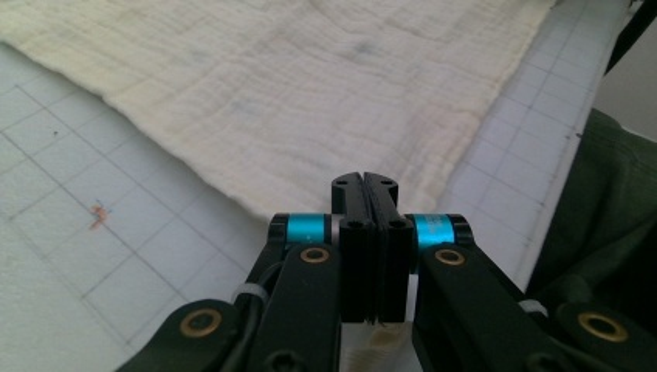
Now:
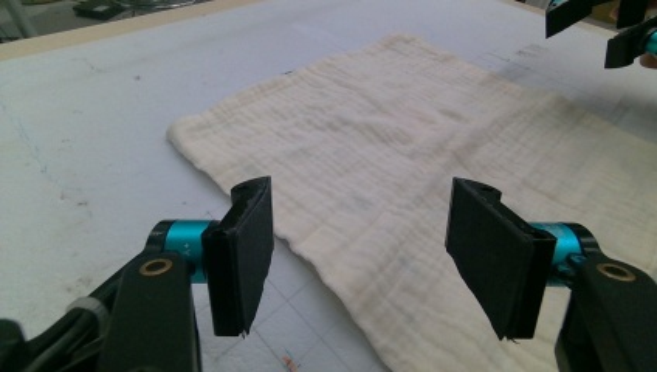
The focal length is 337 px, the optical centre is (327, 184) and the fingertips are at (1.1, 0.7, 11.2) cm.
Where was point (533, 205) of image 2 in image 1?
[392, 40]
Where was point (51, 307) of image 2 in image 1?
out of view
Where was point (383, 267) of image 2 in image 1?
[211, 112]
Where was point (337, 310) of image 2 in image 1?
[159, 156]
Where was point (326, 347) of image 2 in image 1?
[143, 192]
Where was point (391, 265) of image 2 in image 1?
[221, 110]
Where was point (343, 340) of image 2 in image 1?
[164, 182]
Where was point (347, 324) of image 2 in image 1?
[170, 166]
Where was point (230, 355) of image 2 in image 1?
[28, 212]
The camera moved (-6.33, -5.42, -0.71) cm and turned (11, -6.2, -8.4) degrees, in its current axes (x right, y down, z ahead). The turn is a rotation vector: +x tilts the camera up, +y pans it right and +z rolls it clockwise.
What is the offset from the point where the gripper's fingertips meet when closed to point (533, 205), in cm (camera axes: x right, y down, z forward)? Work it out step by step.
Match in image 1: (392, 40)
Lens distortion: small
With the camera's turn undone = (392, 40) rotated by (-11, 6.2, 8.4) degrees = (441, 121)
Parallax in x = 441 − 533 = -92 px
Pixels from centre = 441 − 327 = 114 px
Depth = (focal length × move right − pixels from centre × move ahead) / parallax = (337 × (-6.33) − 114 × (-0.71)) / (-92) = (-2133.21 − (-80.94)) / (-92) = -2052.27 / (-92) = 22.3 cm
Right of the camera ≈ 13.8 cm
Down from the camera ≈ 1.4 cm
From the fingertips = (right, down, depth) − fingertips = (13.8, 1.4, 22.3) − (1.1, 0.7, 11.2) = (12.7, 0.7, 11.1) cm
Between the fingers? no
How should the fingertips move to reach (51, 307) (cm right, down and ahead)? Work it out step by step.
Match in image 1: out of view, so can't triangulate
Depth ≈ 15.0 cm
Right of the camera = (x − centre x) × depth / focal length = (51 − 327) × 15.0 / 337 = -12.3 cm
Down from the camera = (y − centre y) × depth / focal length = (307 − 184) × 15.0 / 337 = 5.5 cm
From the fingertips = (right, down, depth) − fingertips = (-12.3, 5.5, 15.0) − (1.1, 0.7, 11.2) = (-13.4, 4.8, 3.8) cm
Between the fingers? no
